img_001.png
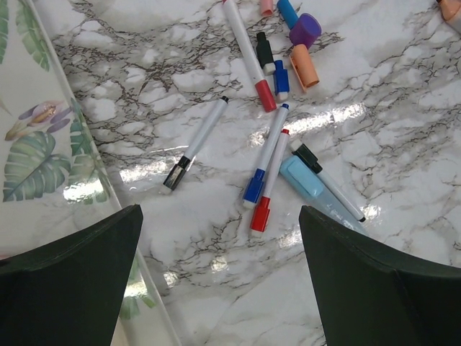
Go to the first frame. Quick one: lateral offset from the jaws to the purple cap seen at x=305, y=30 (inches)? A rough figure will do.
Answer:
3 inches right
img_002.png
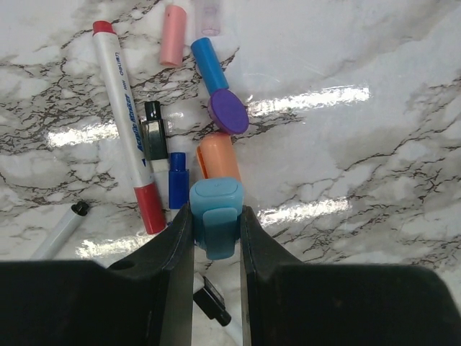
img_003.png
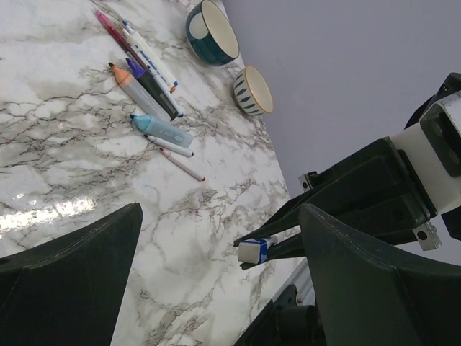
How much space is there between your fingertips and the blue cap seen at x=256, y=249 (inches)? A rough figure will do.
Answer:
About 3 inches
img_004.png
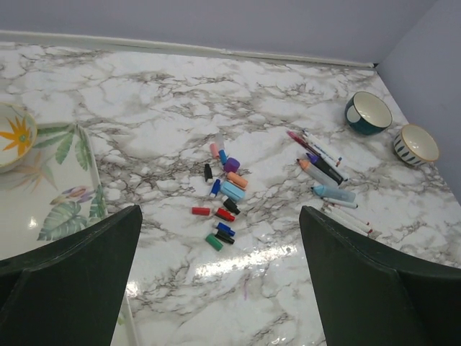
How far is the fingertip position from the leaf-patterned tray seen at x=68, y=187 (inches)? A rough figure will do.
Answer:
About 15 inches
